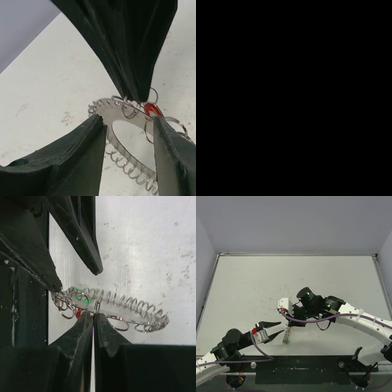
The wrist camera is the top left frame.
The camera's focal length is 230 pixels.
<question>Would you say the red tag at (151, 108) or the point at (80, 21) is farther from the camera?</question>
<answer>It would be the red tag at (151, 108).</answer>
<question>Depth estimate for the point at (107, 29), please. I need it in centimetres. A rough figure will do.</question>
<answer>The depth is 14 centimetres.</answer>
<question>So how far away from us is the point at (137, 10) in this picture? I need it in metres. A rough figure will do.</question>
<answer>Approximately 0.14 metres.</answer>
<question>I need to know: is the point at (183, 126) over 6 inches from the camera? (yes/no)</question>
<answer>Yes.</answer>
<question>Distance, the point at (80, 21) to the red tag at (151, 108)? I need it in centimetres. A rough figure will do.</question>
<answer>Best guess: 8 centimetres.</answer>
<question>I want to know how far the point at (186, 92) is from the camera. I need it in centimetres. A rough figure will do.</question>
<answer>Close to 39 centimetres.</answer>
